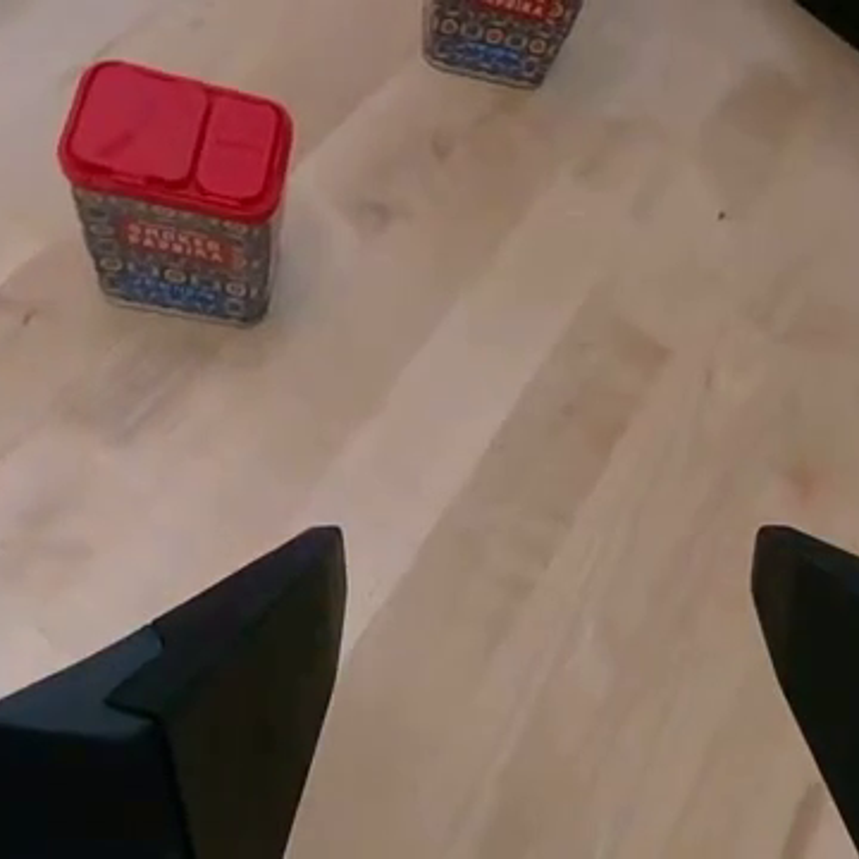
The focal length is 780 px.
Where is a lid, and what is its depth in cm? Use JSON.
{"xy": [172, 141], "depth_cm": 23.9}
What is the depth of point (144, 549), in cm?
27.4
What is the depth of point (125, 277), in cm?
28.5
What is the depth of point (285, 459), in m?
0.299
